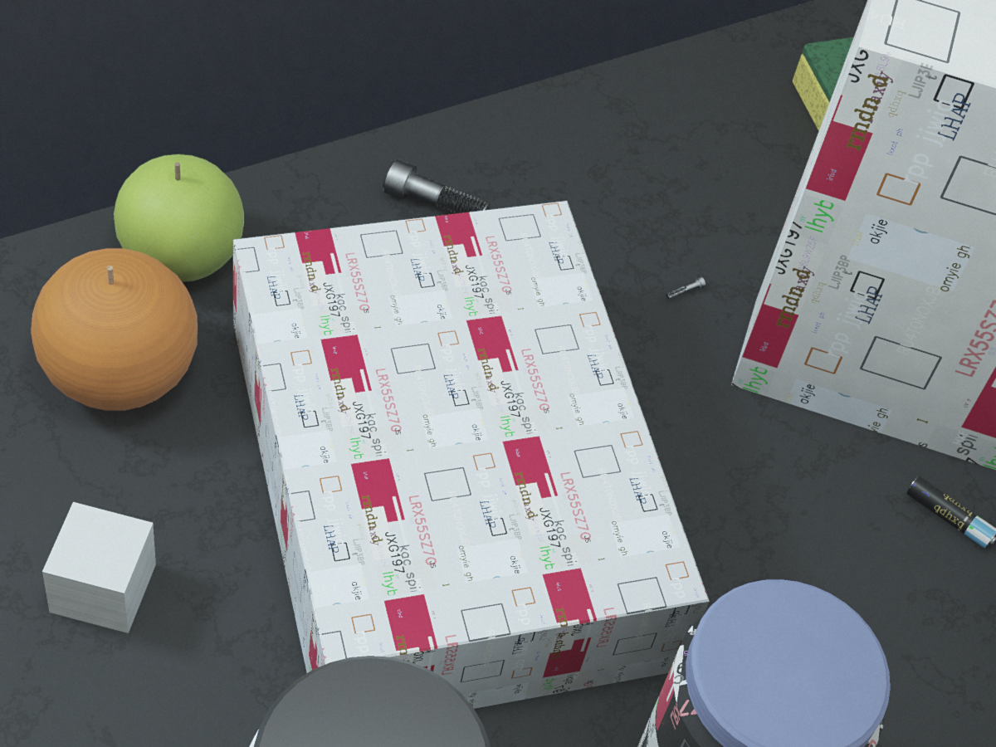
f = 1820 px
Input: Please tell me the depth of the bolt at (697, 283) as seen from the camera. (in m)
Output: 0.915 meters
Input: Is the box at (461, 454) nearer than 1.6 meters to the camera or not? Answer yes or no.
Output: Yes
Input: Depth estimate for the spot at pixel (822, 372), please. (in m)
Output: 0.856 meters
